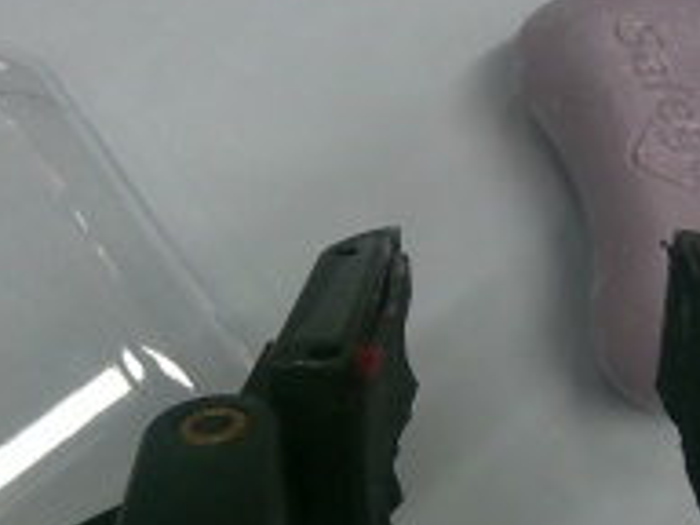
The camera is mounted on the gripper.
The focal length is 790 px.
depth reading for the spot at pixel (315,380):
0.076 m
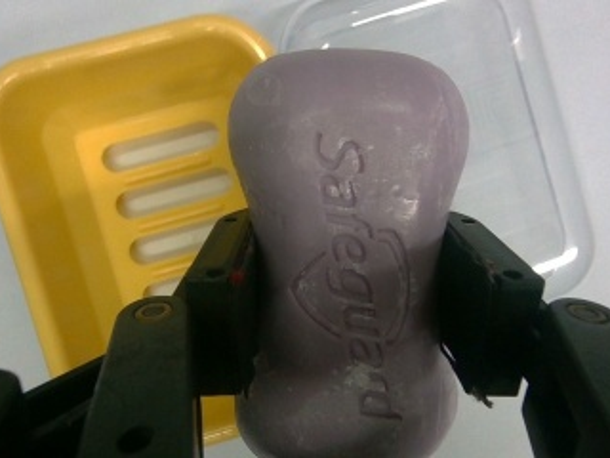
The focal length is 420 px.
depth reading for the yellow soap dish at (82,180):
0.144 m
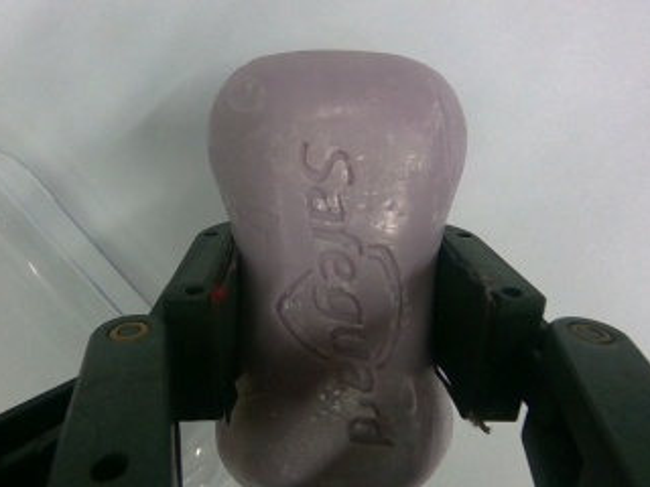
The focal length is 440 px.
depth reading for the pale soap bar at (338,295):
0.074 m
